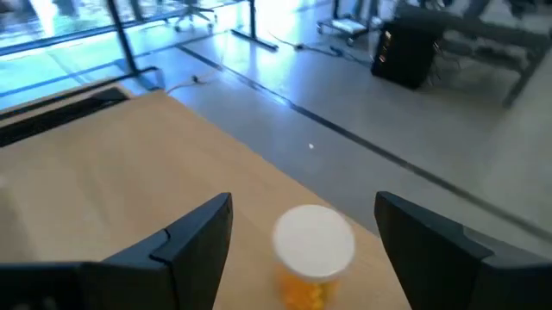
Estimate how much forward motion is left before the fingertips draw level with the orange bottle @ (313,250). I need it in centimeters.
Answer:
2.4 cm.
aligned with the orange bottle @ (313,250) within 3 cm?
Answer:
No.
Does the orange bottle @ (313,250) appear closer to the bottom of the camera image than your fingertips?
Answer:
Yes.
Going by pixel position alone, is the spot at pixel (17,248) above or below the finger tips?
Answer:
Below.
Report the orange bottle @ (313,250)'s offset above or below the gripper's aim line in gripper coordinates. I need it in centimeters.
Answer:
4.2 cm down.
